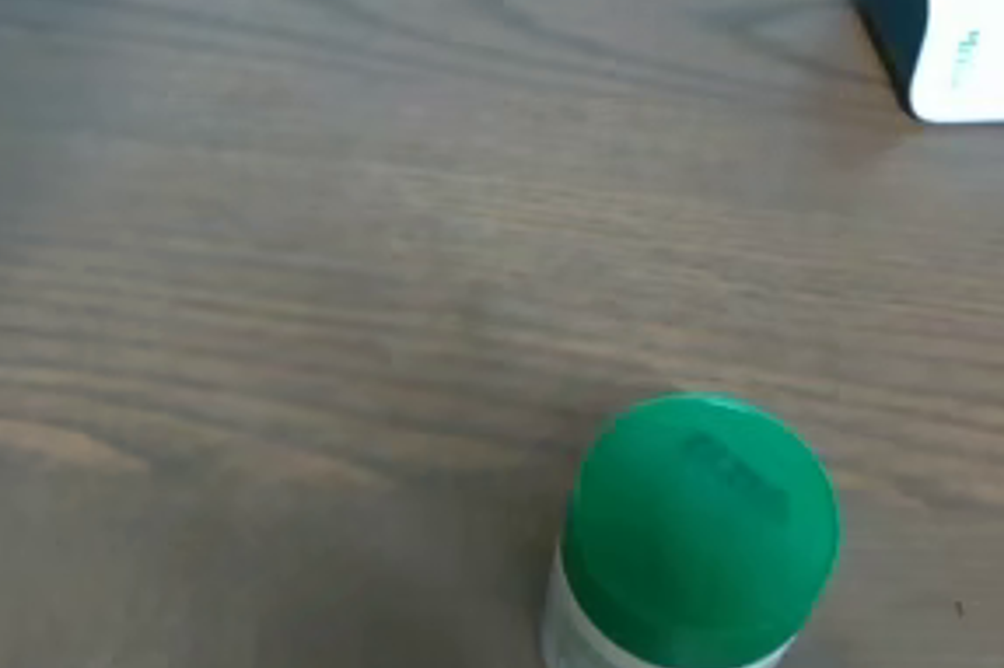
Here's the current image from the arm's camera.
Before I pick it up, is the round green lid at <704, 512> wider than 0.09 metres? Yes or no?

no

